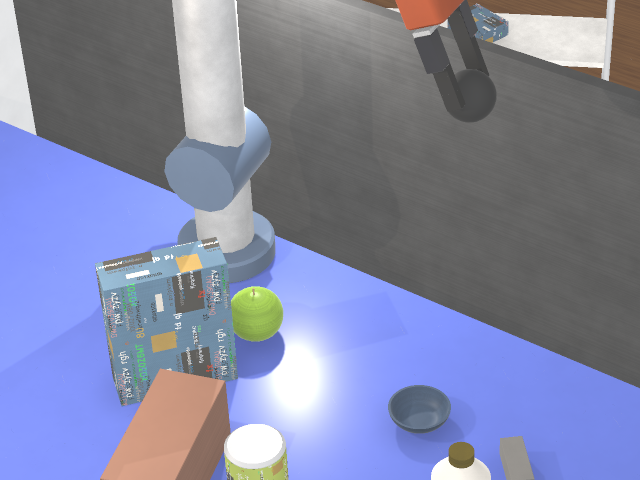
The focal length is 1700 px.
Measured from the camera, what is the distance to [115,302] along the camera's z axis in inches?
83.44

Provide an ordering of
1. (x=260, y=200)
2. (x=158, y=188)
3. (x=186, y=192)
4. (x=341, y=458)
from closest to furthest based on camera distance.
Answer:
(x=341, y=458) → (x=186, y=192) → (x=158, y=188) → (x=260, y=200)

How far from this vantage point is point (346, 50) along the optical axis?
2.469 m

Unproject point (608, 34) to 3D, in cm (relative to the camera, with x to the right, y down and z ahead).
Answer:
(60.4, -43.0, 354.8)

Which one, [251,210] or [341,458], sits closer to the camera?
[341,458]

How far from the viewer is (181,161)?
2.311 metres

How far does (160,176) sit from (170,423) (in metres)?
0.908

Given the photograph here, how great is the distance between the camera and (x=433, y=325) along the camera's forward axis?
2329 millimetres

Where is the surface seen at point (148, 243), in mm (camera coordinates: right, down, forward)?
(-252, 5, 2494)

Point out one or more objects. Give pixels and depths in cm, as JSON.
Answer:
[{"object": "box", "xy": [167, 315], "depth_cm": 215.7}]

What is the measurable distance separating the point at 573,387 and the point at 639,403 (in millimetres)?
88

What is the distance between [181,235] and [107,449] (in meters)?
0.399

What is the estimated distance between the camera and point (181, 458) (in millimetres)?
2013

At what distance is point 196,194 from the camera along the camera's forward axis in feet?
7.667

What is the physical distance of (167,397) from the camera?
6.873 feet

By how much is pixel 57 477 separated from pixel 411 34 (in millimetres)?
783

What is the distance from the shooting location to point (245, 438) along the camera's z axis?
79.53 inches

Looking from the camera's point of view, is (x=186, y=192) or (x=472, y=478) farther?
(x=186, y=192)
